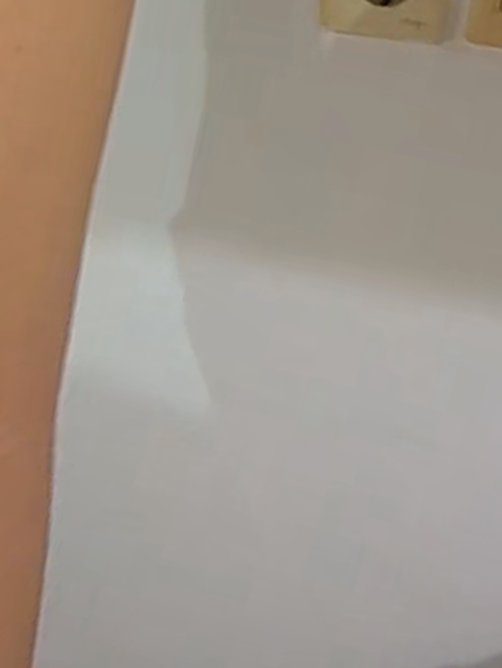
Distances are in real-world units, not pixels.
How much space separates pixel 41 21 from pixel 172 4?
0.439 meters

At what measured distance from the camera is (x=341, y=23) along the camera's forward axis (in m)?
0.544

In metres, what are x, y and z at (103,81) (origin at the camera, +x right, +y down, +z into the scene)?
(-0.030, -0.053, 0.191)

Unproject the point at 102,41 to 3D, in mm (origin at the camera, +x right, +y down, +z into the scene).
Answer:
(-30, -59, 185)

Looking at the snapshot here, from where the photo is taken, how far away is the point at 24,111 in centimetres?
17.0

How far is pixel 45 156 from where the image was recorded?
0.178 metres

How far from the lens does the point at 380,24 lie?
54.0 cm

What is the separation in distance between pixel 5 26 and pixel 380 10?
0.415m

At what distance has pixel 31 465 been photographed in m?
0.201

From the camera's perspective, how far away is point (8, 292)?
7.10 inches

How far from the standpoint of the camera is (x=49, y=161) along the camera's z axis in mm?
180

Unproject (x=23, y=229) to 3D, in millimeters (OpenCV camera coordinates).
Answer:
(-44, -20, 178)

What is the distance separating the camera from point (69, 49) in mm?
175

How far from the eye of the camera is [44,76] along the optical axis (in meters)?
0.172
